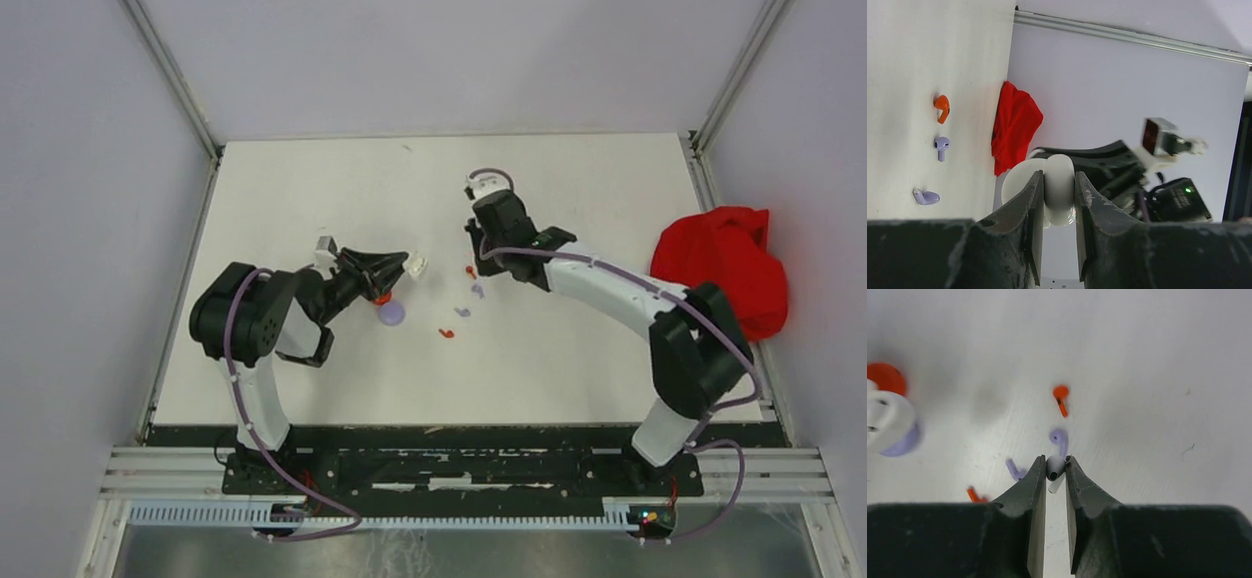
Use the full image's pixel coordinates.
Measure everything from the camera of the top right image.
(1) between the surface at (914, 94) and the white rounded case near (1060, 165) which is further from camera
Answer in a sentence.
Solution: Depth comparison of the surface at (914, 94) and the white rounded case near (1060, 165): the farther is the surface at (914, 94).
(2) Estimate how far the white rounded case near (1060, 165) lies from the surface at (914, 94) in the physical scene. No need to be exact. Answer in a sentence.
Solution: The 3D distance between the surface at (914, 94) and the white rounded case near (1060, 165) comes to 144 millimetres.
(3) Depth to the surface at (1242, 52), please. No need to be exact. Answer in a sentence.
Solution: The camera is separated from the surface at (1242, 52) by 874 millimetres.
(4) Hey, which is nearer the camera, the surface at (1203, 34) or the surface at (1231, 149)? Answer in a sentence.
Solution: Checking the surface at (1203, 34) against the surface at (1231, 149), the one with less depth is the surface at (1203, 34).
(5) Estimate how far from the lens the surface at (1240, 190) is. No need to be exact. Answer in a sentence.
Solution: From where the picture was taken, the surface at (1240, 190) is about 2030 millimetres away.
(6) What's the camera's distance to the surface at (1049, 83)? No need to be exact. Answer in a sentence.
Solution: In camera coordinates, the surface at (1049, 83) has a depth of 826 millimetres.
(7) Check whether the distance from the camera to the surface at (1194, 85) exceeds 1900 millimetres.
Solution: No.
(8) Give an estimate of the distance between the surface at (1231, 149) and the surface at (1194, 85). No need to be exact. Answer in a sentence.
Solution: The estimated distance from the surface at (1194, 85) to the surface at (1231, 149) is 305 millimetres.
